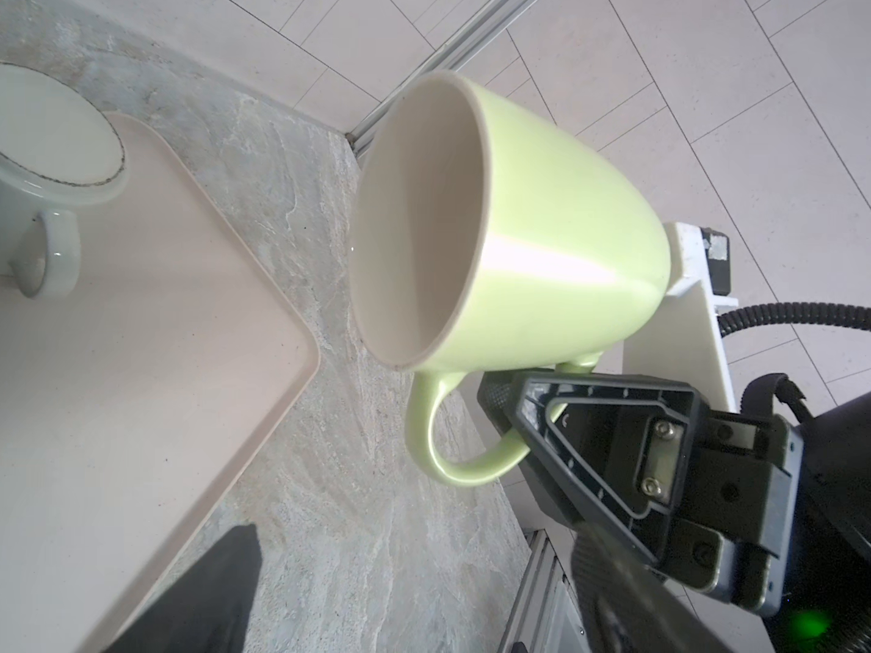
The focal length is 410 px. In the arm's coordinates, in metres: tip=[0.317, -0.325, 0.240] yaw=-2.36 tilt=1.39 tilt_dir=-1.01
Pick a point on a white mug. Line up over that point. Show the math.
White mug: at (35, 129)
Going straight down, the gripper lands: below the picture
Offset right in the picture ~ -0.141 m
Offset up in the picture ~ 0.184 m
Picture right, in the arm's axes = (cos(yaw), sin(yaw)) = (cos(-2.36), sin(-2.36)) = (-0.710, -0.704)
Picture up, in the arm's axes = (-sin(yaw), cos(yaw)) = (0.704, -0.710)
Move = offset right * picture right + offset up * picture up = -0.141 * (-0.710, -0.704) + 0.184 * (0.704, -0.710) = (0.230, -0.031) m
Goal = tip + move = (0.317, -0.325) + (0.230, -0.031) = (0.547, -0.356) m
Distance to move = sqrt(0.230**2 + (-0.031)**2) = 0.232 m
Already lined up (within 0.02 m)? 0.232 >= 0.02, so no
